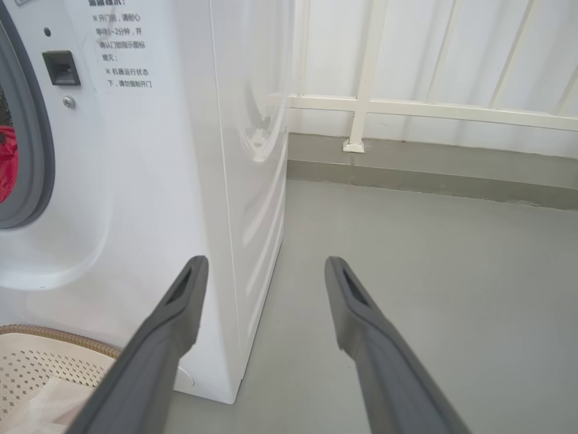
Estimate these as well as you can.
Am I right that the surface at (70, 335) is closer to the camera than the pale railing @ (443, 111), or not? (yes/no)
Yes

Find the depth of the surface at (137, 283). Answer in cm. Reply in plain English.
The z-distance from the camera to the surface at (137, 283) is 28.6 cm.

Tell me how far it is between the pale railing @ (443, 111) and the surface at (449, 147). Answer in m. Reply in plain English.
Measured in 3D, the distance from the pale railing @ (443, 111) to the surface at (449, 147) is 0.186 m.

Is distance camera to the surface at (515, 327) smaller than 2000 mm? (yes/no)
Yes

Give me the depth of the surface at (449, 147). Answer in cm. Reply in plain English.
In camera coordinates, the surface at (449, 147) has a depth of 122.0 cm.

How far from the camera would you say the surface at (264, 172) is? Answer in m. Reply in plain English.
The range from the camera to the surface at (264, 172) is 0.449 m.

